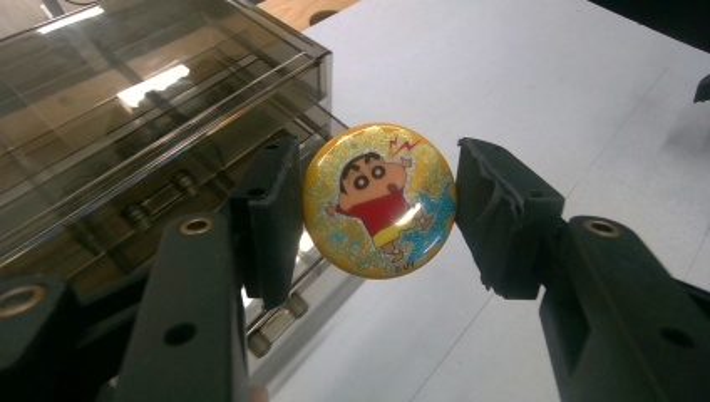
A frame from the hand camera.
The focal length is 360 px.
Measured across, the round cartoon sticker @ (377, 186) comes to 3.9 cm.
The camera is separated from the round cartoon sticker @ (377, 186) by 9.2 cm.
